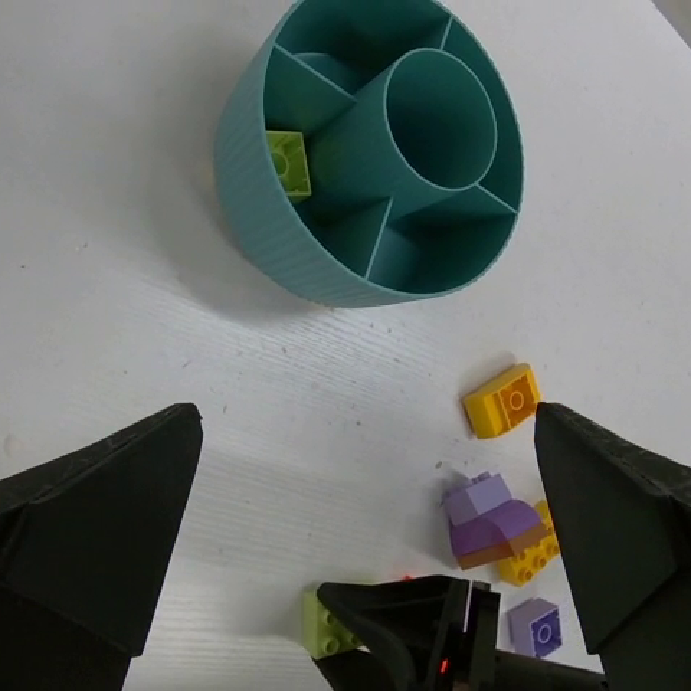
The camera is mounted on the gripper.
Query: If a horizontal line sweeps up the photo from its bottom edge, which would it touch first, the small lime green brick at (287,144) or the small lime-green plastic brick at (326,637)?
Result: the small lime-green plastic brick
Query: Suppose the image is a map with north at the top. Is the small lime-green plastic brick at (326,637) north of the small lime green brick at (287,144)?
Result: no
